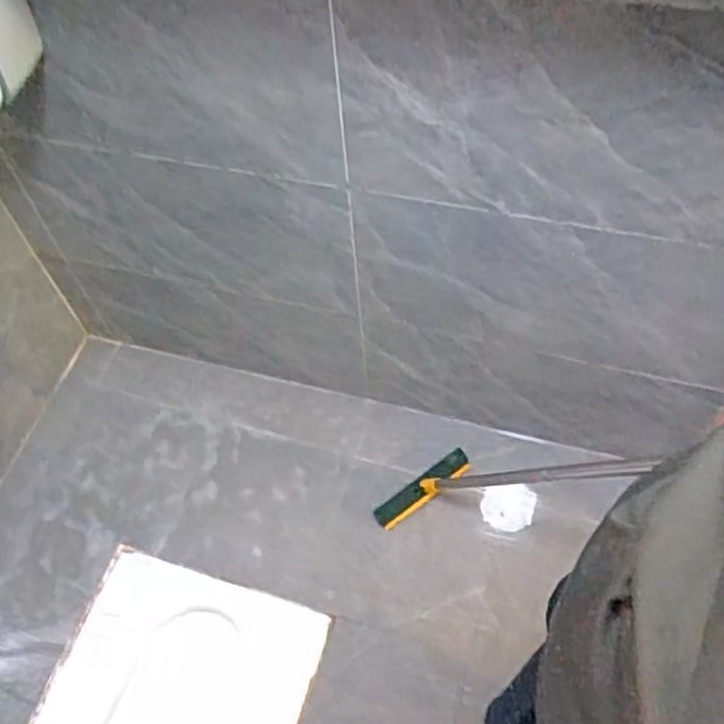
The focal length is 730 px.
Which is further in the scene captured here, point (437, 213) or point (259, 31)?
point (437, 213)

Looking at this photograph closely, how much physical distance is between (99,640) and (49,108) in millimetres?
956

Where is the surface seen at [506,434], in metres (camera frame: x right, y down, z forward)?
(0.286, 0.144, 1.471)

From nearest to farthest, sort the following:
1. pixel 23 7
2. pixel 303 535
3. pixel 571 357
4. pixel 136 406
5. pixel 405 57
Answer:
1. pixel 405 57
2. pixel 23 7
3. pixel 571 357
4. pixel 303 535
5. pixel 136 406

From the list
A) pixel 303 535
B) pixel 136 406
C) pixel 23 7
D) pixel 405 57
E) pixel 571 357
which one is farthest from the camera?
pixel 136 406

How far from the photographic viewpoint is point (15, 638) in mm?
1308

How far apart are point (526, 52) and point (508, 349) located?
22.13 inches

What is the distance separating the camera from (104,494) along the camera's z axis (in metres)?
1.483

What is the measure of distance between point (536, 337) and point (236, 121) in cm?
58.6

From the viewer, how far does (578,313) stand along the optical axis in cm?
114.4

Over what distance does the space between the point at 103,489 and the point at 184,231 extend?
0.584 m

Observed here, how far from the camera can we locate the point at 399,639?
1.292 meters

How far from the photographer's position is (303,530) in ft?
4.643

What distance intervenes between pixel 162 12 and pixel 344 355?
72.7cm

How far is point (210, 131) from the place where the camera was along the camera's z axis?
1.053m

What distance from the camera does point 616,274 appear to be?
1041mm

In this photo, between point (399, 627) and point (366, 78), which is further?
point (399, 627)

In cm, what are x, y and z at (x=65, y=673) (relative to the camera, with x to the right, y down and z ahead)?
(-55.1, 57.8, 133.2)

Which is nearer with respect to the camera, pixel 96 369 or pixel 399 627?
pixel 399 627

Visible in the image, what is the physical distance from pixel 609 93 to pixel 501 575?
86.3cm

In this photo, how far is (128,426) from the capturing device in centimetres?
157.1

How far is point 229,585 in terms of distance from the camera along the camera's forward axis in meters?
1.357

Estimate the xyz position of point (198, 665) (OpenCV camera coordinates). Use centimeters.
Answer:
(-30.3, 55.9, 133.4)
